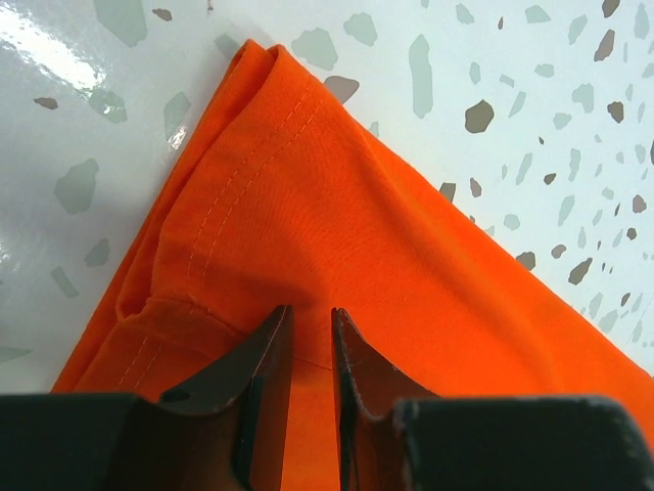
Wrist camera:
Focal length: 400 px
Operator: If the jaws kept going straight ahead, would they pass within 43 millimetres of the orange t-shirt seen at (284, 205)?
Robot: yes
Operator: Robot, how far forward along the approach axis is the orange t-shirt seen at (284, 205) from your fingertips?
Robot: 27 millimetres
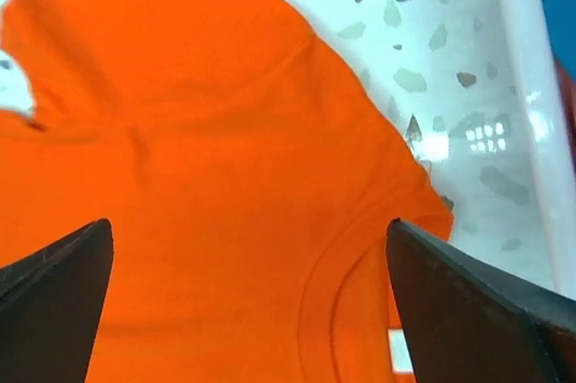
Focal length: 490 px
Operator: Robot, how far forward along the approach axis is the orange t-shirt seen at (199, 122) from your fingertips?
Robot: 152 millimetres
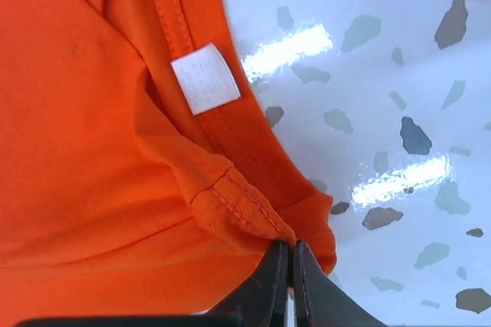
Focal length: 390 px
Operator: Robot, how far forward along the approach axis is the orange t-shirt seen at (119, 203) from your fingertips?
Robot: 44 millimetres
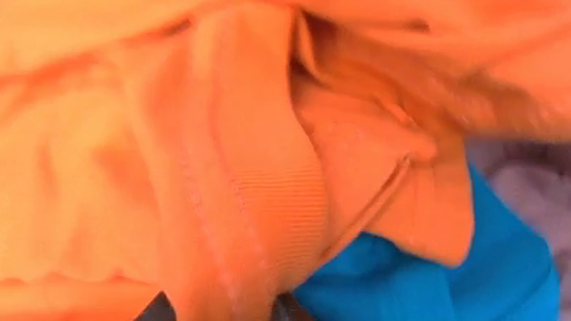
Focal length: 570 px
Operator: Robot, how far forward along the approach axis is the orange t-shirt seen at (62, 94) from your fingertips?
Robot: 69 millimetres
